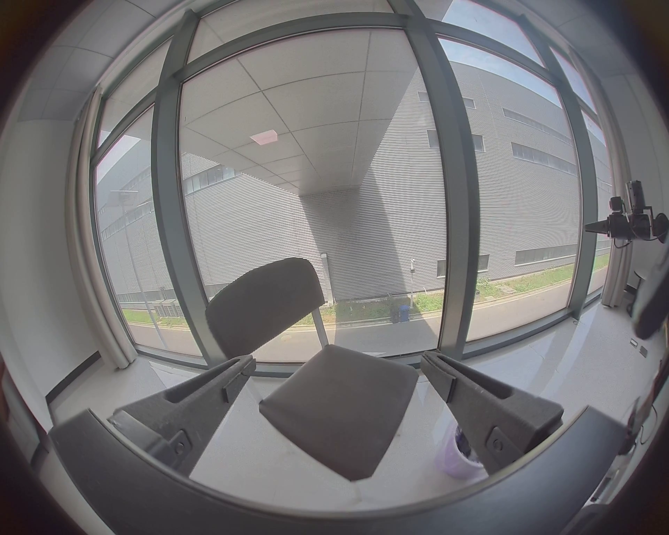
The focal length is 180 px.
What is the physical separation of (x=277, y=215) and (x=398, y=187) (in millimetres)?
575

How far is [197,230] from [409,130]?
121.0 cm

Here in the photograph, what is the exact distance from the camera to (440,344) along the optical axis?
95.5 cm

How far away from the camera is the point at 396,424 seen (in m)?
0.345

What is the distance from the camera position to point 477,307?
0.897 metres

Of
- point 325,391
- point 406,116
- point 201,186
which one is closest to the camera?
point 325,391

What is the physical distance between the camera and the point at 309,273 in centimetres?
61.6

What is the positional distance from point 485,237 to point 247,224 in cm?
123.8

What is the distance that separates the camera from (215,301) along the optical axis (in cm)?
38.2

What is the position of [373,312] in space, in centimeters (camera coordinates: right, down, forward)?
(20.3, 23.0, 93.4)

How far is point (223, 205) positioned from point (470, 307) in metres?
1.323

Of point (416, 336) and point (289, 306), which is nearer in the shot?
point (289, 306)

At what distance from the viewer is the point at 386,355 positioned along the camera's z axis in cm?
101.9

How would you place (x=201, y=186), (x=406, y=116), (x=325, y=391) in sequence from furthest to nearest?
1. (x=201, y=186)
2. (x=406, y=116)
3. (x=325, y=391)

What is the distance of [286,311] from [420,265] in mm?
669

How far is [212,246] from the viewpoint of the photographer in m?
0.882

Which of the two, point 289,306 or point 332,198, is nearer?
point 289,306

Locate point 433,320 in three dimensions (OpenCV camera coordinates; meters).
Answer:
(0.561, 0.291, 0.933)

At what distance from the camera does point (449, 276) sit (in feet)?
2.710

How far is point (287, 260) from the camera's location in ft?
1.838

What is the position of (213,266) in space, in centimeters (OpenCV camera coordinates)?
(-69.3, -1.5, 91.8)

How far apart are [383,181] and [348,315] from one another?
2.239 ft
